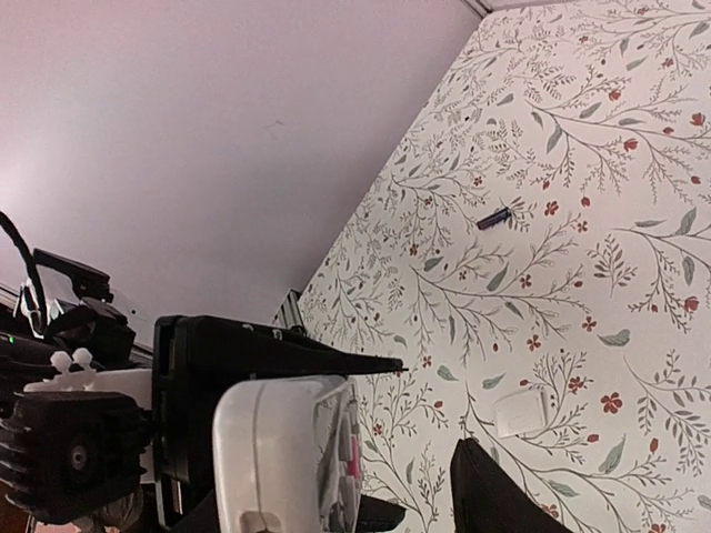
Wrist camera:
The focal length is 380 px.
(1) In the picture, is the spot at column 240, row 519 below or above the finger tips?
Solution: below
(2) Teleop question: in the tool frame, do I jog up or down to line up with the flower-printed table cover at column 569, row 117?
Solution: up
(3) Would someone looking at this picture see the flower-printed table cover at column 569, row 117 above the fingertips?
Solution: yes
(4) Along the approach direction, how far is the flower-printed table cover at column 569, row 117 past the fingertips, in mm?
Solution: 331 millimetres
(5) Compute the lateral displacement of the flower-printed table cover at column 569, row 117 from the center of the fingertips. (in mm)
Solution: 239 millimetres right
